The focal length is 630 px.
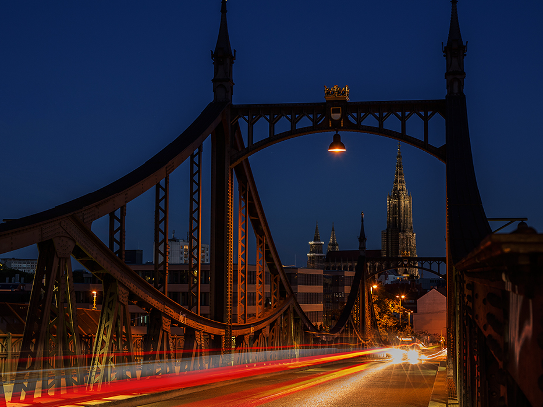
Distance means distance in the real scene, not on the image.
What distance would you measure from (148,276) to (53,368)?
217 feet

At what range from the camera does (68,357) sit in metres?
12.3

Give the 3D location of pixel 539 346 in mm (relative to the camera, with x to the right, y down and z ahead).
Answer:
(975, 519, 2309)

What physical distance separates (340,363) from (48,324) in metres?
25.9

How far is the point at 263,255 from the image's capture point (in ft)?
83.4

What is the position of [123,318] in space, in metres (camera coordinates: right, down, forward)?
(-3.28, 2.55, 14.08)

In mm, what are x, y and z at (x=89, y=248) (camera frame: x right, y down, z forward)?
(-3575, 887, 12494)

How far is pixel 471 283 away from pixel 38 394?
9243 millimetres

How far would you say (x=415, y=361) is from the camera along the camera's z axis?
40981 mm

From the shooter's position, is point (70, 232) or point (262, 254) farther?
point (262, 254)

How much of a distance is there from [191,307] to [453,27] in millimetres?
12387

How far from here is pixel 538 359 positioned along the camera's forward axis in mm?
2346

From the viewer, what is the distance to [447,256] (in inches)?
776

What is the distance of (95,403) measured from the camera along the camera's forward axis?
12317 mm

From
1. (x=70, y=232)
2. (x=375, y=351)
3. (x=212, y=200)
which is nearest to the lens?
(x=70, y=232)

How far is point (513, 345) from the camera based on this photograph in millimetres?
2882

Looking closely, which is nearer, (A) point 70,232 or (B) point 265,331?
(A) point 70,232

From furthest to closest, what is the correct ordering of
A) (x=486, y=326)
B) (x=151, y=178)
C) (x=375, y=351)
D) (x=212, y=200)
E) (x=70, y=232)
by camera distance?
(x=375, y=351) > (x=212, y=200) > (x=151, y=178) > (x=70, y=232) > (x=486, y=326)

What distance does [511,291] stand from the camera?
275 cm

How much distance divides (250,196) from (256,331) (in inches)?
208

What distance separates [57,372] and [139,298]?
311 cm

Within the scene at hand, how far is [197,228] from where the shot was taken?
19.4m

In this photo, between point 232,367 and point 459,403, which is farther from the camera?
point 232,367
